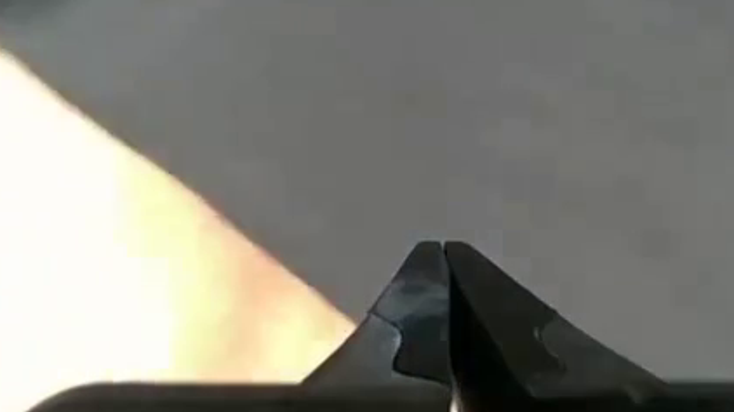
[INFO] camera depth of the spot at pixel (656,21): 17.6 centimeters
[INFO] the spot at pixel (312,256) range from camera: 19.6 centimeters
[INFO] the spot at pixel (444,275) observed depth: 9.1 centimeters
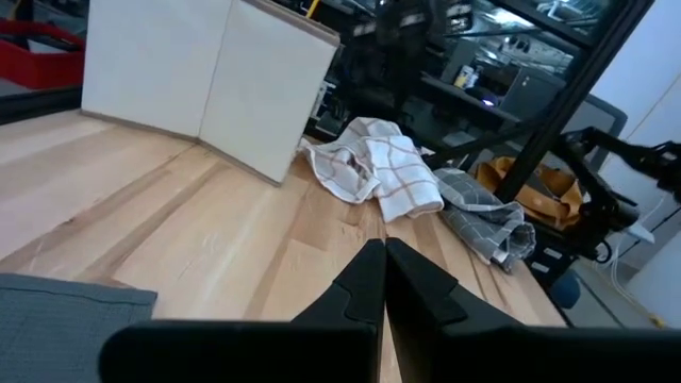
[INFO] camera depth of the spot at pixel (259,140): 48.0 centimeters
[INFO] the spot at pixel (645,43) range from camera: 235.1 centimeters
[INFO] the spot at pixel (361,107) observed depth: 75.0 centimeters
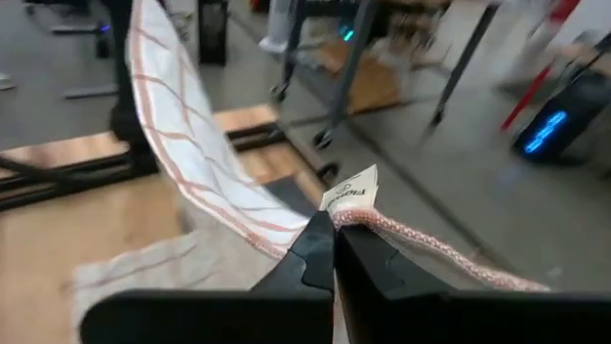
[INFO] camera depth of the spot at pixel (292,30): 210.1 centimeters
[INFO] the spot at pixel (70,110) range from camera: 194.7 centimeters
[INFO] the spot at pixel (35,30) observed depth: 256.0 centimeters
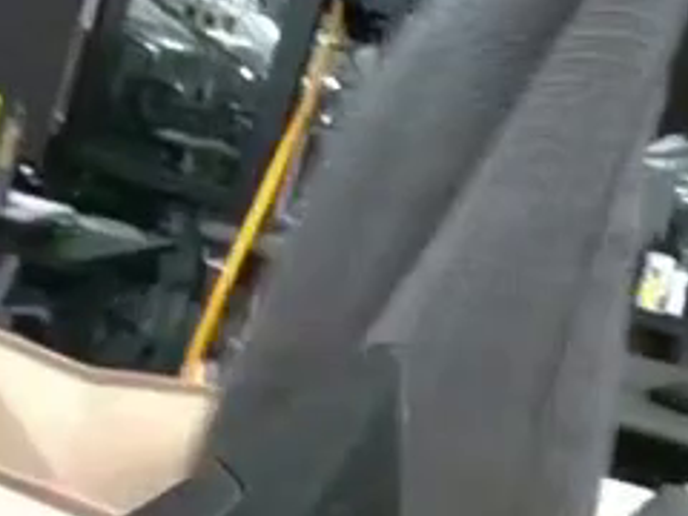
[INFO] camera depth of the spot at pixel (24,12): 351.8 centimeters
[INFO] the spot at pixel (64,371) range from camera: 68.4 centimeters
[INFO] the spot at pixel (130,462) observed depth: 68.2 centimeters
